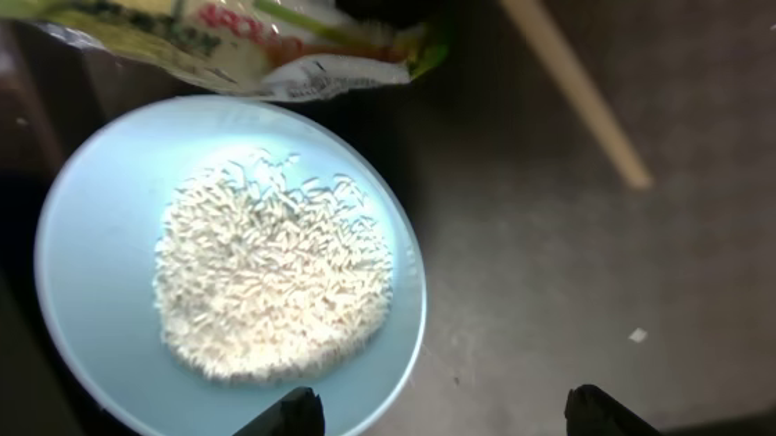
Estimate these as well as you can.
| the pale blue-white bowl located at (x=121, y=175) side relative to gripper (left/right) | Left |
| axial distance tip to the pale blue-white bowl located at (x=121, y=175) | 7.2 centimeters |
